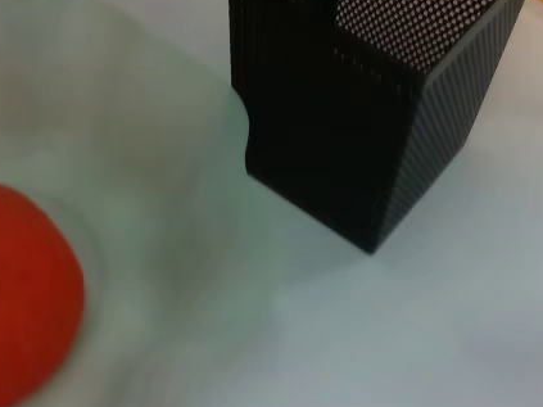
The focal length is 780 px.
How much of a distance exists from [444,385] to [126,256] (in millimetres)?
129

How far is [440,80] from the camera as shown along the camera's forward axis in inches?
9.24

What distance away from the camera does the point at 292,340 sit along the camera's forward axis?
0.29 metres

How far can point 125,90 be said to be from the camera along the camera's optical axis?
12.04 inches

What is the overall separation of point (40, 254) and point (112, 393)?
0.188ft

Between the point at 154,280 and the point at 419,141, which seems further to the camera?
the point at 154,280

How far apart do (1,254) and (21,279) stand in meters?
0.01

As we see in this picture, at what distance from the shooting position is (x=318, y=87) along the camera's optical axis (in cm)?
25.5

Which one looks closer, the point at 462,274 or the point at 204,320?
the point at 204,320

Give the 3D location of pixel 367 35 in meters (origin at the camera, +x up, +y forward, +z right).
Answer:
(0.070, 0.331, 0.040)

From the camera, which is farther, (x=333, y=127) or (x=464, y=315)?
(x=464, y=315)

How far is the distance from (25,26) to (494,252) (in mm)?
207

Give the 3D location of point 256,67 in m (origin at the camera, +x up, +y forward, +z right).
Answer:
(0.047, 0.269, -0.005)

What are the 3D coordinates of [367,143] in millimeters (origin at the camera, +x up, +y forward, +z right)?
(20, 260, 32)

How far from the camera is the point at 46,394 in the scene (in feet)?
0.91

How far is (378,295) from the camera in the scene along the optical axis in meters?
0.30

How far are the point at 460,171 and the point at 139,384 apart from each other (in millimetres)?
162

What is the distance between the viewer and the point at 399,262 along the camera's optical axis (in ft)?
1.02

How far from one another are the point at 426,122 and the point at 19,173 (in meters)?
0.17

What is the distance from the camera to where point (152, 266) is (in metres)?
0.30

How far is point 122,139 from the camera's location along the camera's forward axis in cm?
31.3
